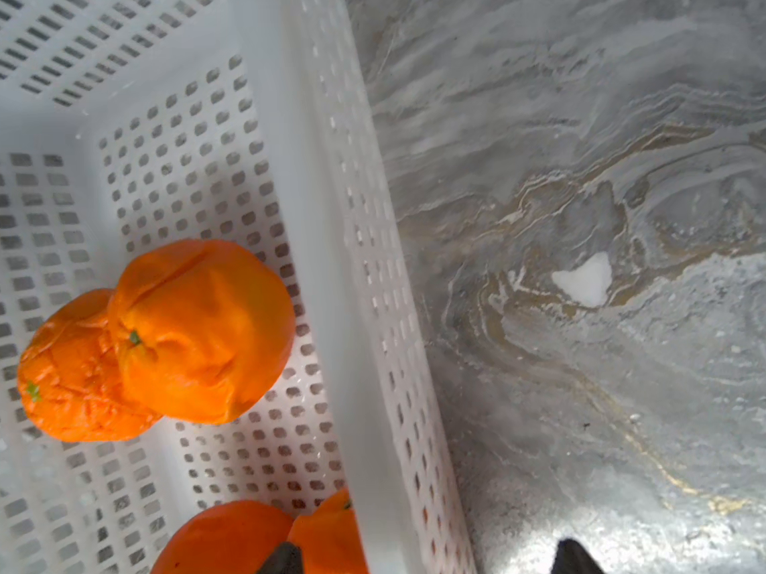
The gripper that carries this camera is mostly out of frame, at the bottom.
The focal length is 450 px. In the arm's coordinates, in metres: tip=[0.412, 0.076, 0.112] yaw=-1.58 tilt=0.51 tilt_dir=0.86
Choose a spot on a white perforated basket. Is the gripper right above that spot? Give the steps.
White perforated basket: at (86, 91)
Where the gripper would land: (529, 411)
Gap right in the image ≈ -0.230 m
Gap up in the image ≈ 0.136 m
Image right, in the arm's axes = (cos(yaw), sin(yaw)) = (cos(-1.58), sin(-1.58)) = (-0.009, -1.000)
Image up, in the arm's axes = (-sin(yaw), cos(yaw)) = (1.000, -0.009)
Move = gap right × image right + gap up × image up = -0.230 × (-0.009, -1.000) + 0.136 × (1.000, -0.009) = (0.138, 0.229) m
Target = tip + move = (0.412, 0.076) + (0.138, 0.229) = (0.550, 0.305) m
Length of the move = √(0.138² + 0.229²) = 0.267 m
Lined up (within 0.02 m)? 0.267 ≥ 0.02, so no
